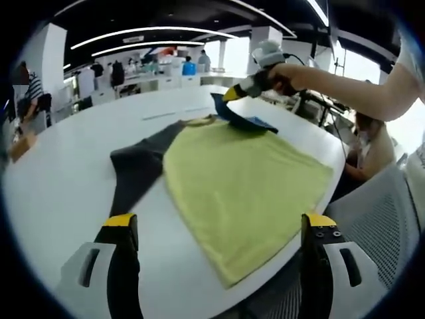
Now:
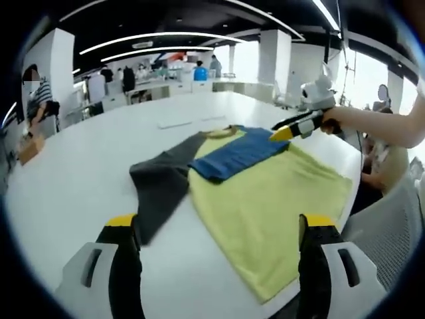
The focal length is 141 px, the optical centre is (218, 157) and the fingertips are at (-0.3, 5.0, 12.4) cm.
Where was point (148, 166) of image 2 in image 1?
[127, 151]
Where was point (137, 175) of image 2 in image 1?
[117, 158]
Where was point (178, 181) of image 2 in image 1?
[153, 164]
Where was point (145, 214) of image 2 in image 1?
[121, 194]
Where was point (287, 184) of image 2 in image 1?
[263, 170]
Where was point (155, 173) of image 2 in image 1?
[133, 157]
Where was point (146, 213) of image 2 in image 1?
[121, 193]
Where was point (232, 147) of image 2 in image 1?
[209, 134]
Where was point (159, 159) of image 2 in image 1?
[138, 145]
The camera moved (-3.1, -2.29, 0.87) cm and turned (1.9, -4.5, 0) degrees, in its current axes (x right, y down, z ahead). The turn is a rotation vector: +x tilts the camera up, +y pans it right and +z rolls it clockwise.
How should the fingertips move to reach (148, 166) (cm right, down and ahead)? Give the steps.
Same point in image 1: (127, 151)
Lens distortion: too large to triangulate
Depth ≈ 25.0 cm
Right of the camera ≈ -13.6 cm
Down from the camera ≈ 1.8 cm
Offset = (right, down, depth) − fingertips = (-13.6, 1.8, 25.0) − (-0.3, 5.0, 12.4) = (-13.3, -3.2, 12.6) cm
Between the fingers? no
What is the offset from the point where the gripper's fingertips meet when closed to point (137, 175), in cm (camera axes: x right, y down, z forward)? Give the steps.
Same point in image 1: (117, 158)
Lens distortion: too large to triangulate
Depth ≈ 23.2 cm
Right of the camera ≈ -15.1 cm
Down from the camera ≈ 3.4 cm
Offset = (right, down, depth) − fingertips = (-15.1, 3.4, 23.2) − (-0.3, 5.0, 12.4) = (-14.8, -1.6, 10.8) cm
Between the fingers? no
